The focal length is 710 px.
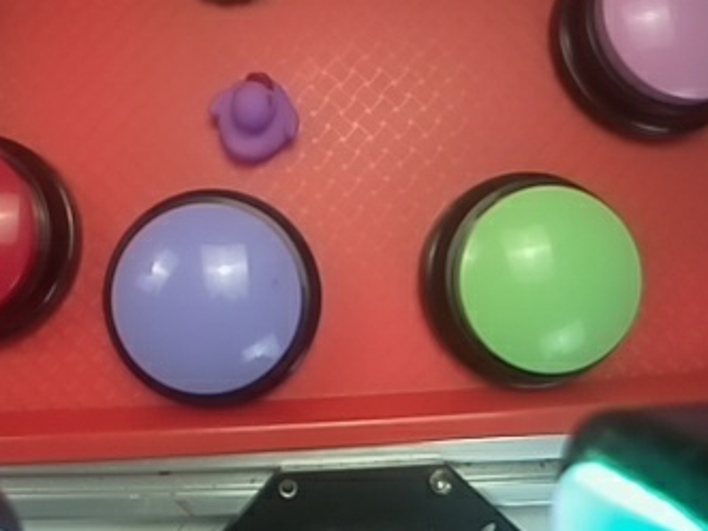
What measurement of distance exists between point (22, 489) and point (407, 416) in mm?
159

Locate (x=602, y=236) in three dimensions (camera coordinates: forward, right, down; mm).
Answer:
(271, 94, -11)

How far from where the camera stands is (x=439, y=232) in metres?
0.28

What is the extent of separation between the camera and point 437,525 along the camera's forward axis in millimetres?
263

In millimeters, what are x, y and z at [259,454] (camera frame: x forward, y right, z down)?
(283, -38, 77)

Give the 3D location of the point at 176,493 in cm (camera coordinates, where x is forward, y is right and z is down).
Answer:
(28.0, -7.2, 9.2)

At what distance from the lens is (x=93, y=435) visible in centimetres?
26.9

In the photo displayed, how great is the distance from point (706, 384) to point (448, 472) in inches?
4.55

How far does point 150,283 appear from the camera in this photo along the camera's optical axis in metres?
0.25

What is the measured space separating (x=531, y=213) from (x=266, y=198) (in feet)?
0.34

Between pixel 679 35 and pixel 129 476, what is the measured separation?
11.02 inches

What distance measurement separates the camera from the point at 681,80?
0.28 m

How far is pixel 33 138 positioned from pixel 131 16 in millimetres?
66

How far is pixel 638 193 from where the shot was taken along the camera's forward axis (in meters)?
0.30

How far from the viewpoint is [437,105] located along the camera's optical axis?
0.30m

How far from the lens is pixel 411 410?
0.922ft

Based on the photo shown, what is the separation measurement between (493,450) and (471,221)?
0.10m

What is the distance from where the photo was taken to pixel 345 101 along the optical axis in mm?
295
